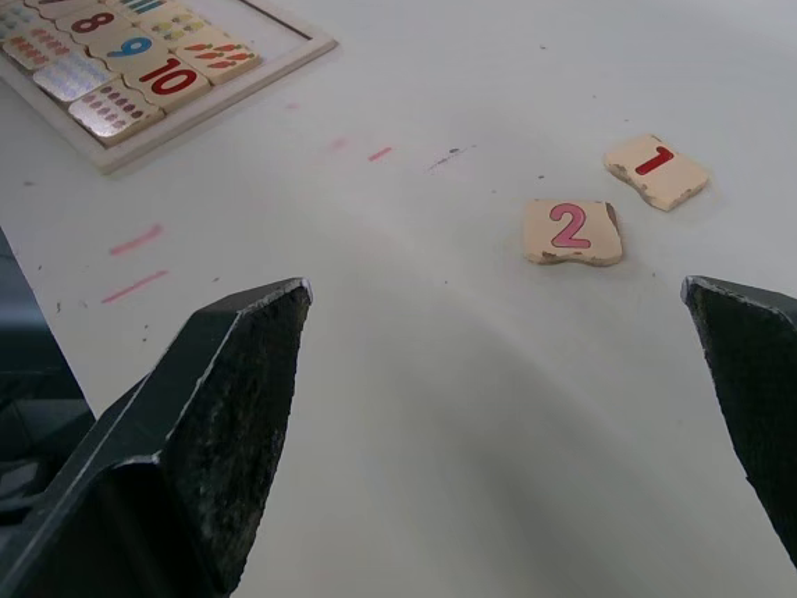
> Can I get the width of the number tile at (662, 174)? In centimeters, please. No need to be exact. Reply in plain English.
The width across the number tile at (662, 174) works out to 4 cm.
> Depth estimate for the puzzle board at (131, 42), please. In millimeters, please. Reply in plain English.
Measured from the camera, the puzzle board at (131, 42) is 277 mm away.
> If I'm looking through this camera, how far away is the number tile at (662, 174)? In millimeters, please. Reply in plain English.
The camera is separated from the number tile at (662, 174) by 221 mm.
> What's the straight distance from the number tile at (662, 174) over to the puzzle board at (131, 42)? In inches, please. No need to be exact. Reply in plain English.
Straight-line distance, the number tile at (662, 174) to the puzzle board at (131, 42): 10 in.
